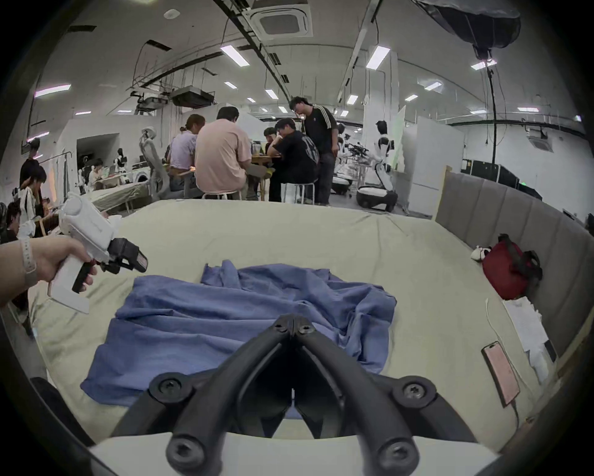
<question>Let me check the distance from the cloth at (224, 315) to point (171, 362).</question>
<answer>About 0.122 meters.</answer>
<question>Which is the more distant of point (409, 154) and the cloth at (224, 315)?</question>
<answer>Point (409, 154), it's more distant.</answer>
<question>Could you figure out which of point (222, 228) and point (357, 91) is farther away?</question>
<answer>Point (357, 91) is farther.</answer>
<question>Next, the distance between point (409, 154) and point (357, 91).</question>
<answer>The distance is about 4.617 meters.</answer>
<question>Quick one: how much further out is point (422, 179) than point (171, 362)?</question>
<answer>Point (422, 179) sits 2.251 meters further back.</answer>
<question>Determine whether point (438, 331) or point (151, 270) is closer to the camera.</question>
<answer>That's point (438, 331).</answer>
